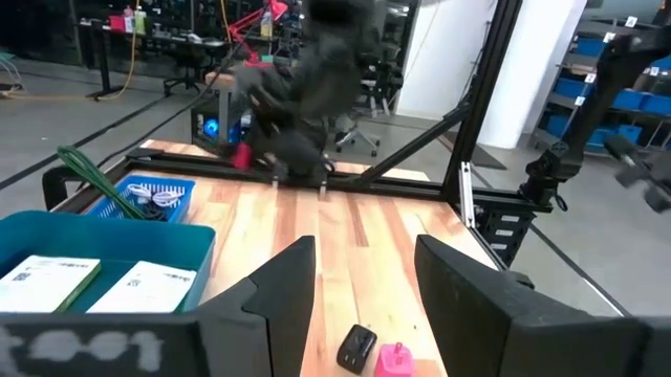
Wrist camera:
Identify whichever of the surface at <105, 20> and the surface at <59, 239> lies farther from the camera. Answer in a sentence.
Of the pair the surface at <105, 20> and the surface at <59, 239>, the one farther out is the surface at <105, 20>.
Along the camera's viewing axis, how much farther is the surface at <468, 66> than the surface at <596, 270>? (Unit: centimetres) Answer in a sentence.
The front-to-back separation from the surface at <596, 270> back to the surface at <468, 66> is 216.6 centimetres.
distance from camera to the surface at <290, 87>? (Unit: centimetres) Answer in a sentence.
The surface at <290, 87> has a depth from the camera of 40.5 centimetres.
Tell me the distance between the camera and the surface at <504, 331>. (Unit: centimetres) Answer in a sentence.
From where the picture was taken, the surface at <504, 331> is about 6.0 centimetres away.
Give me the depth of the surface at <352, 82>. (Unit: centimetres) Answer in a sentence.
Looking through the camera, the surface at <352, 82> is about 36.2 centimetres away.
Say how far the surface at <105, 20> is from the surface at <290, 87>. (Unit: centimetres) Answer in a sentence.
The direct distance between the surface at <105, 20> and the surface at <290, 87> works out to 458.9 centimetres.
Checking: how far is the surface at <352, 82> from the surface at <504, 331>? (Unit: centimetres) Answer in a sentence.
The estimated distance from the surface at <504, 331> to the surface at <352, 82> is 33.3 centimetres.
need distance the surface at <596, 270> to the surface at <468, 66>
(Unit: centimetres) Answer in a sentence.
The direct distance between the surface at <596, 270> and the surface at <468, 66> works out to 311.8 centimetres.
